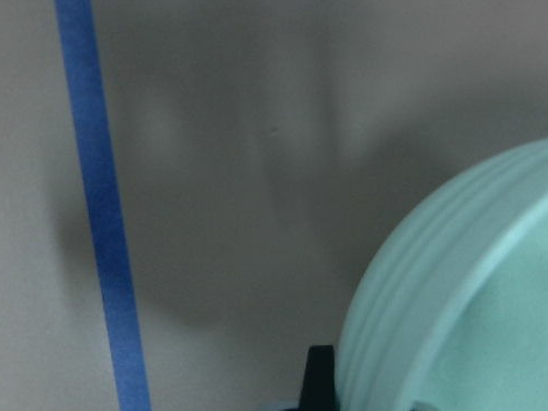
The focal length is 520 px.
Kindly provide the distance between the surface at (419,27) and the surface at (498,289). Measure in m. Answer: 0.090
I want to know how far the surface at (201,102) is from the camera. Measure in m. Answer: 0.163
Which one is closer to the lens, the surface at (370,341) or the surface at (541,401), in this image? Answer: surface at (370,341)
